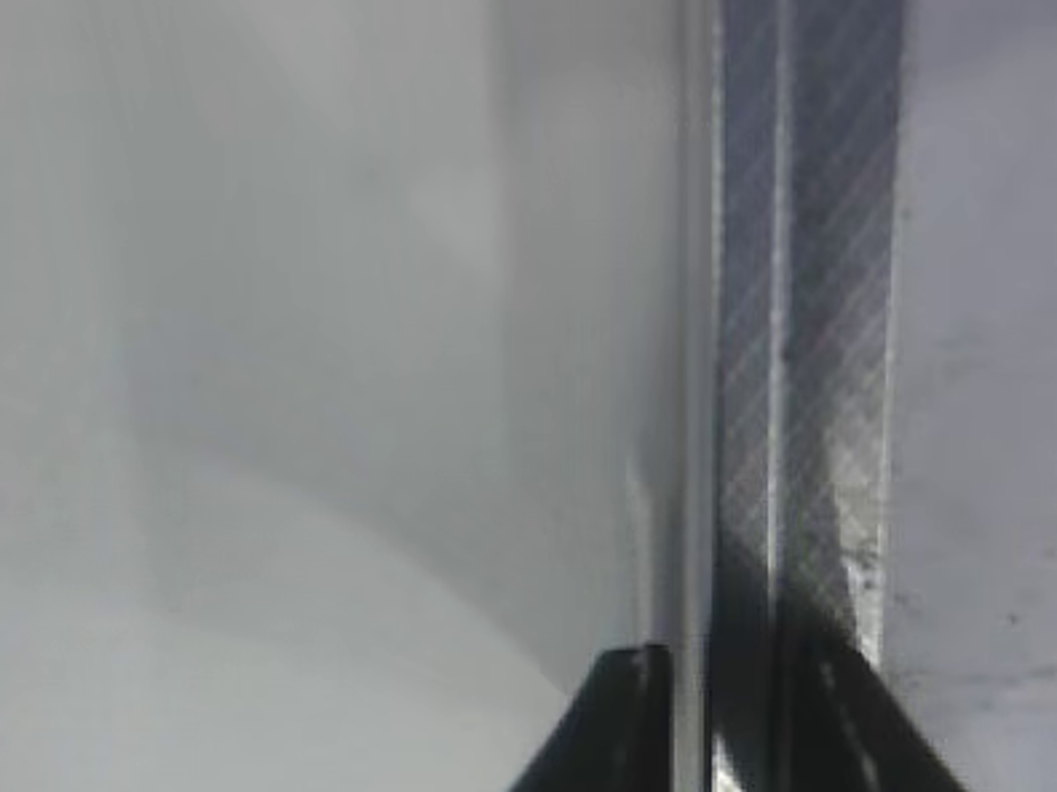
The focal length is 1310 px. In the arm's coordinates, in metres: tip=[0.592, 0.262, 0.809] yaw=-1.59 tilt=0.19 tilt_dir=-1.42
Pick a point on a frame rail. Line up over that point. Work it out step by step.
Frame rail: pixel (793, 333)
Spot straight below the gripper: (735, 739)
Gap right in the picture: about 0.005 m
Gap up in the picture: about 0.038 m
Picture right, in the arm's axes = (cos(yaw), sin(yaw)) = (cos(-1.59), sin(-1.59)) = (-0.019, -1.000)
Picture up, in the arm's axes = (-sin(yaw), cos(yaw)) = (1.000, -0.019)
Move = gap right * picture right + gap up * picture up = 0.005 * (-0.019, -1.000) + 0.038 * (1.000, -0.019) = (0.038, -0.006) m
Target = tip + move = (0.592, 0.262) + (0.038, -0.006) = (0.630, 0.256) m
Length of the move = sqrt(0.038^2 + (-0.006)^2) = 0.038 m
Lined up to begin with (within 0.02 m)? 0.038 >= 0.02, so no
